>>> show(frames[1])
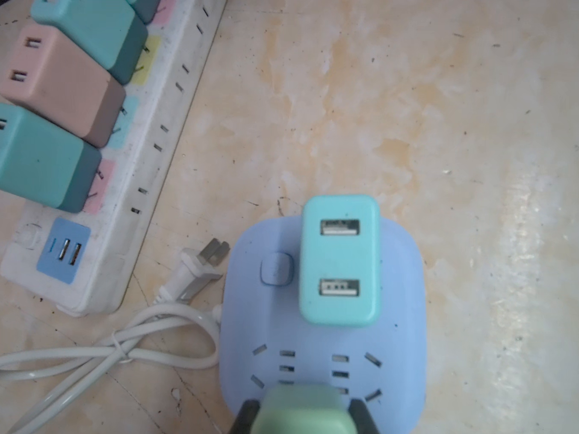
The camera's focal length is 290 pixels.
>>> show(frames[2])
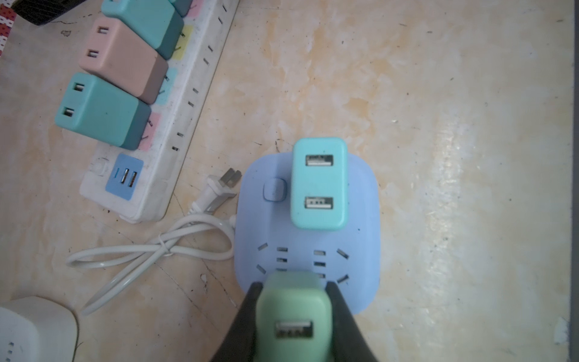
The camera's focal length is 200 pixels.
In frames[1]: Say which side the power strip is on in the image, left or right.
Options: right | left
left
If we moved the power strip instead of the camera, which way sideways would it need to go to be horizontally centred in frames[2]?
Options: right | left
right
